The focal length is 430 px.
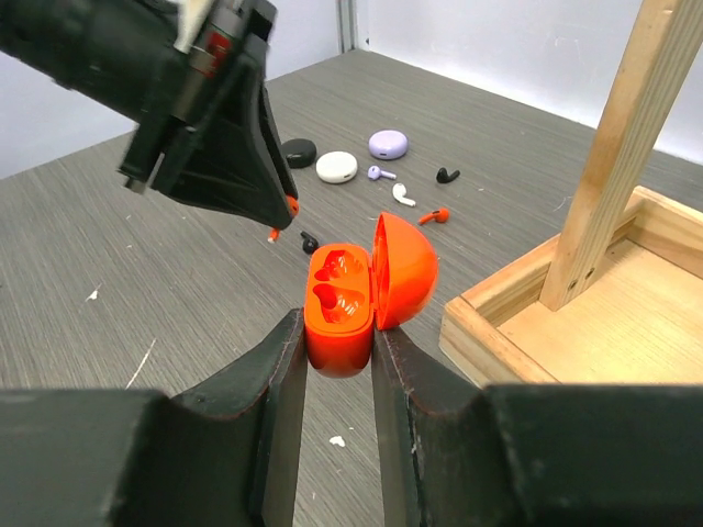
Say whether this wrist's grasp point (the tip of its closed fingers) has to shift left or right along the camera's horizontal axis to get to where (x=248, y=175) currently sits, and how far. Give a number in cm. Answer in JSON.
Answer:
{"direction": "left", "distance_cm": 5.2}

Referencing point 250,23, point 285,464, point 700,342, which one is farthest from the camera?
point 700,342

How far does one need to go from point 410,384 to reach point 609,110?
237 mm

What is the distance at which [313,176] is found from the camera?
20.69 inches

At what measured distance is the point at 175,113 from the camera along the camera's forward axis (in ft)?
0.64

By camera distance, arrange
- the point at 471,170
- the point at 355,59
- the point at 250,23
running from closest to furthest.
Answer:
the point at 250,23
the point at 471,170
the point at 355,59

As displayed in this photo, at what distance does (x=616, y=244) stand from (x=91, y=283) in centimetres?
50.1

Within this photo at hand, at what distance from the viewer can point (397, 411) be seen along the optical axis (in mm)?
73

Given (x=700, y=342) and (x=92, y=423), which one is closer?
(x=92, y=423)

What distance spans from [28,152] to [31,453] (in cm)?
76.6

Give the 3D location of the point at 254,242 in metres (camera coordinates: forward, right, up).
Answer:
(0.447, -0.094, 0.027)

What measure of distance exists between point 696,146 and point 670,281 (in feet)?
0.82

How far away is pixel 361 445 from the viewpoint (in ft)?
0.95

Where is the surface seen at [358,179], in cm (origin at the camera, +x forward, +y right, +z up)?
(51.2, 1.5, 10.5)

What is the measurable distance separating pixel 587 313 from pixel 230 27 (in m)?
0.32

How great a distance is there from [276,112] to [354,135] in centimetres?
14.9

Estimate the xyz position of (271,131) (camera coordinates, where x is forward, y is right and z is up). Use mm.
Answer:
(251, -43, 80)

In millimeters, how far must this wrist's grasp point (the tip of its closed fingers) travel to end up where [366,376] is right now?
189

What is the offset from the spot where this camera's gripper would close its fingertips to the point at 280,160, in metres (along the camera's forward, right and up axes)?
(0.117, -0.038, 0.084)

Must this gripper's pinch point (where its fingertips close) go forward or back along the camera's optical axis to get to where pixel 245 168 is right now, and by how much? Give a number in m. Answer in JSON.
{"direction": "forward", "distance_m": 0.087}

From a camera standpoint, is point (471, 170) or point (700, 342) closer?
point (700, 342)

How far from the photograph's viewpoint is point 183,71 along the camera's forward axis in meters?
0.18

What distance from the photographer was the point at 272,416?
7.8 centimetres

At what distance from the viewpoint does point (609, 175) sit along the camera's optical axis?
0.26m

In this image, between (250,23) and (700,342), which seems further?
(700,342)

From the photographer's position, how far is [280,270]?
1.358 feet

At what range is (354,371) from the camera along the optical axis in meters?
0.13
